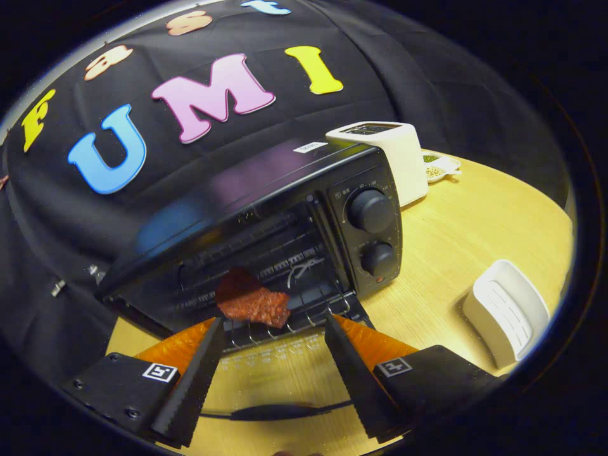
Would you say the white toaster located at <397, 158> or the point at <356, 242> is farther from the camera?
white toaster located at <397, 158>
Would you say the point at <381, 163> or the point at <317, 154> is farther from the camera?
point at <317, 154>
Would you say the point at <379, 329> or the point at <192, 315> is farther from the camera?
point at <192, 315>
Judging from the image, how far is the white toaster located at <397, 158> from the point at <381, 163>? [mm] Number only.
199
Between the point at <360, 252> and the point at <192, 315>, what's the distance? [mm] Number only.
240
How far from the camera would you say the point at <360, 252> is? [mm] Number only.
166
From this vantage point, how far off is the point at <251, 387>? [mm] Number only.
161
